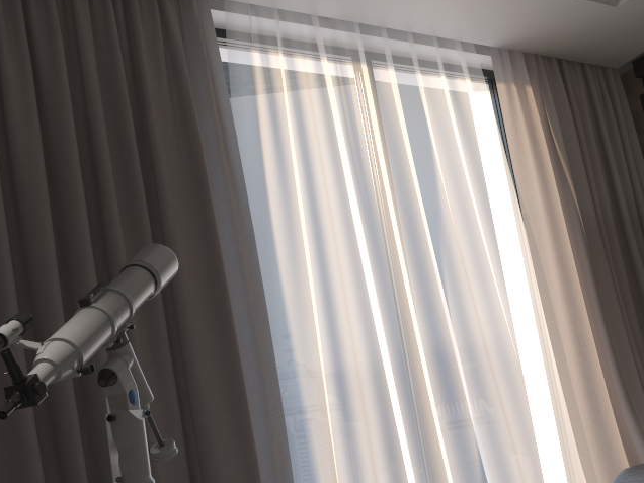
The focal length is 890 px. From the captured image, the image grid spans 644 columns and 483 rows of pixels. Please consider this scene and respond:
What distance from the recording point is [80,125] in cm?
322

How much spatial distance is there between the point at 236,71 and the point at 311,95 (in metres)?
0.33

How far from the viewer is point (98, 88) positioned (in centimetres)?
320

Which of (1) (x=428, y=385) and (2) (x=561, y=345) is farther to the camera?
(2) (x=561, y=345)

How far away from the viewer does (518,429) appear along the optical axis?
3.87m

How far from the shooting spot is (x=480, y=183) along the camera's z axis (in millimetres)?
4137

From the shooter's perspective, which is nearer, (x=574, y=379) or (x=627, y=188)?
(x=574, y=379)

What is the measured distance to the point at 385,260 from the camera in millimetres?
3693

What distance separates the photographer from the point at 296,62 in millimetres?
3731

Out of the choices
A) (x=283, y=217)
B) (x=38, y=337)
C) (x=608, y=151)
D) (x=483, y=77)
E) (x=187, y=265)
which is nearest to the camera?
(x=38, y=337)

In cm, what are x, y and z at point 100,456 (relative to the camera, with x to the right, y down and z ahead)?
(-66, 65, 285)

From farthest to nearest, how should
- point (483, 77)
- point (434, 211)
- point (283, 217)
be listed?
point (483, 77) → point (434, 211) → point (283, 217)

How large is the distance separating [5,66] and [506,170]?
7.25 feet

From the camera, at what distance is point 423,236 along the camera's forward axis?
3807mm

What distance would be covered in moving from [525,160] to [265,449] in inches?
77.6

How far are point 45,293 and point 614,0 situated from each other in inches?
110

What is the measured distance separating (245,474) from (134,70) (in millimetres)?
1482

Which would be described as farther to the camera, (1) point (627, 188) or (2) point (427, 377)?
(1) point (627, 188)

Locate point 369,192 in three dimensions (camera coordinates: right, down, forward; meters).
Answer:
(0.20, -0.20, 3.75)

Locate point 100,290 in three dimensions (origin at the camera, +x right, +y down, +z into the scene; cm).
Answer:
(-55, 12, 241)

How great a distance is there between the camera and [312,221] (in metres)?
3.62

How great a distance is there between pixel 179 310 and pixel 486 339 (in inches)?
57.7

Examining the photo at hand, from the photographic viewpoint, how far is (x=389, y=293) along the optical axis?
368 cm
